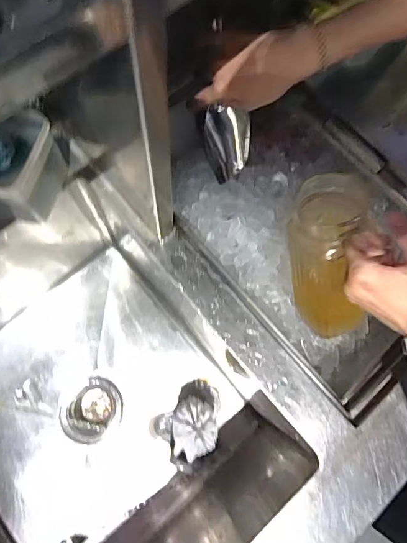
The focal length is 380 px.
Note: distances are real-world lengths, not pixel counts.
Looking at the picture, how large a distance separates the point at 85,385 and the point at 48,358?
88 mm

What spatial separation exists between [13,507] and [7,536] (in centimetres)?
3.9

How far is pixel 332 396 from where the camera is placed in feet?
1.55

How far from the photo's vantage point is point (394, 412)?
459 mm

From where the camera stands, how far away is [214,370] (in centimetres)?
74.5

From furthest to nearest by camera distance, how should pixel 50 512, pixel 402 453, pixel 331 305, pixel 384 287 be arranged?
pixel 50 512
pixel 331 305
pixel 402 453
pixel 384 287

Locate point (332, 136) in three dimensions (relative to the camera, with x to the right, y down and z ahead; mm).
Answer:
(193, -204, 566)

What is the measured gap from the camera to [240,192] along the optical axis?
73.3 cm

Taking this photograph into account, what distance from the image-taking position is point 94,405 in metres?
0.77

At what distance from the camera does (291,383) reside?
0.46 meters

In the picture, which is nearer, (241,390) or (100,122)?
(100,122)

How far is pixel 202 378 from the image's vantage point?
73.8 cm

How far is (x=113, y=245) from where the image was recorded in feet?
2.51

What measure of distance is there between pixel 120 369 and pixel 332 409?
422mm

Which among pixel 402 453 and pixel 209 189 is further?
pixel 209 189

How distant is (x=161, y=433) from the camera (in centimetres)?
71.6

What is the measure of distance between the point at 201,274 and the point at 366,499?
0.29 m

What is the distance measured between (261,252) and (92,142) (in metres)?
0.36

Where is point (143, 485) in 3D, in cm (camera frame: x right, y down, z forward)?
(-10.4, 36.6, 70.5)

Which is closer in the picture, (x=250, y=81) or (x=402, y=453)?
(x=250, y=81)

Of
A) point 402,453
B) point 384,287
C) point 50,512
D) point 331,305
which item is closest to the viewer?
point 384,287

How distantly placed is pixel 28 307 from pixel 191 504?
45.5cm

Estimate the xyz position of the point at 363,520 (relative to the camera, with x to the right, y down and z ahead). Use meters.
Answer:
(0.164, 0.253, 0.431)
